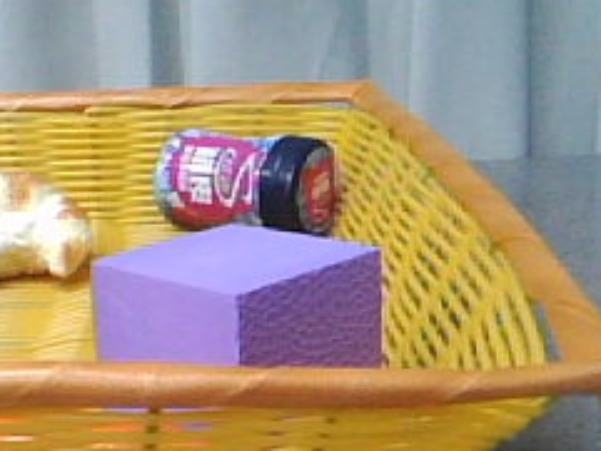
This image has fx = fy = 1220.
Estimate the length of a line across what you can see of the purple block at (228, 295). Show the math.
Physical span ≈ 8.0 cm
Edge pixels: (96, 295), (382, 295)
Span in the image = 382 - 96 = 286 px
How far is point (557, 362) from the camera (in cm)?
27.1
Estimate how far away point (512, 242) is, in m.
0.36
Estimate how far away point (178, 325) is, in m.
0.32
